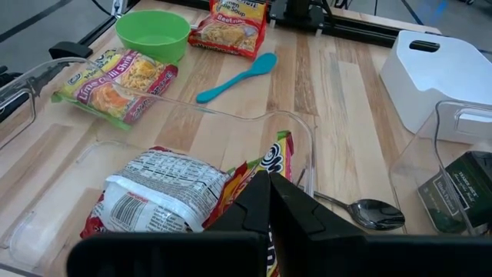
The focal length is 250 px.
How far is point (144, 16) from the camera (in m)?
0.436
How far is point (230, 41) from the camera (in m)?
0.455
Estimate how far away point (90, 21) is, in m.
2.125
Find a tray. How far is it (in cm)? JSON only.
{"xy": [64, 147], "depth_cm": 29.4}
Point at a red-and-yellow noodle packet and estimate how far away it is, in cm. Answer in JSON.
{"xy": [229, 31], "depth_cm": 45.2}
